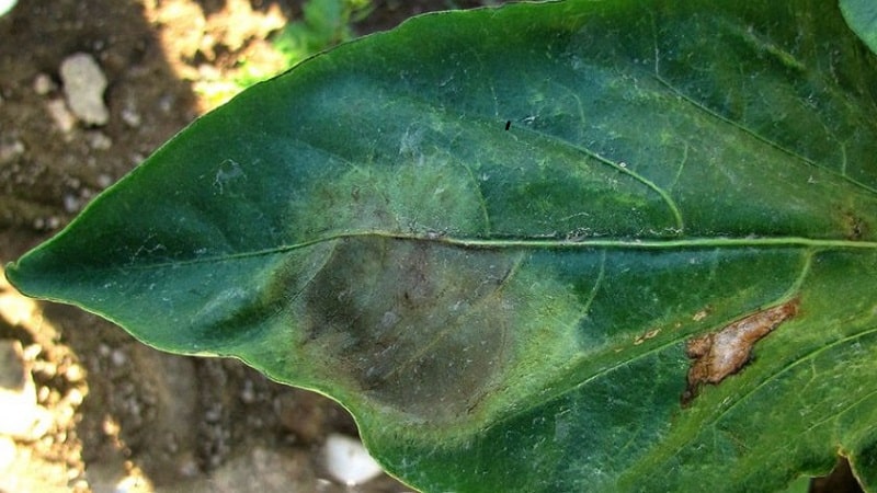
1. What's the minimum gripper opening that fits around the gray lesion on leaf near (411, 322), in meters?
0.026 m
2. how big is the light-colored stone near (84, 88) lengthwise
[meters]
0.013 m
3. Measure the width of the light-colored stone near (84, 88) from the image. [meters]
0.007 m
